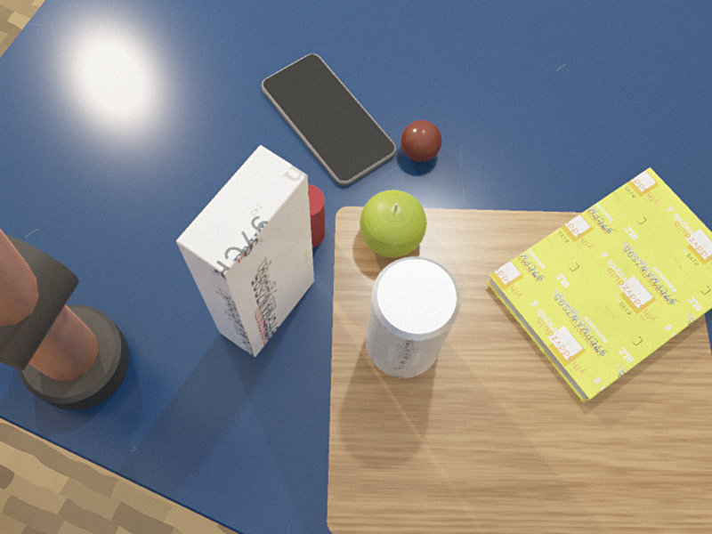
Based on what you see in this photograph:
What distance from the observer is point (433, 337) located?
533mm

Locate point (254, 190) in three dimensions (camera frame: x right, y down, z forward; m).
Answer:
(-0.067, -0.050, 0.484)

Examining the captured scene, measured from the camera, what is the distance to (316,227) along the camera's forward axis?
25.58 inches

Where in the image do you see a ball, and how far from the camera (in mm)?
[421, 141], 691 mm

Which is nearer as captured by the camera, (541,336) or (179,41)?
(541,336)

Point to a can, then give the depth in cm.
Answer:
(410, 316), 53.4 cm

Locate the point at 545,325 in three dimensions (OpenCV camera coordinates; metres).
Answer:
(0.166, 0.051, 0.645)

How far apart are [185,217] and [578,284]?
1.212 ft

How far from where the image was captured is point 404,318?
53.3cm

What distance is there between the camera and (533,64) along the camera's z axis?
0.774 meters

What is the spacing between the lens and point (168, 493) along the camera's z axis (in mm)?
598

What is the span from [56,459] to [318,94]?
110.3cm

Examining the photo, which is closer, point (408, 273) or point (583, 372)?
point (408, 273)

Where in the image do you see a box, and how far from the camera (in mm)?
(253, 249), 482 mm

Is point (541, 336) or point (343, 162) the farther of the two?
point (343, 162)

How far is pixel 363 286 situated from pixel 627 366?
0.241 metres

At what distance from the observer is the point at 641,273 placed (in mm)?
666

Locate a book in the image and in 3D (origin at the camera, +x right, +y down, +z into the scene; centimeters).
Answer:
[611, 283], at (23.1, 1.5, 66.2)

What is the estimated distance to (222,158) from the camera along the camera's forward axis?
719 mm

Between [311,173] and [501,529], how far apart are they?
0.366 m

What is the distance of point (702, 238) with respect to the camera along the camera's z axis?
68.1cm
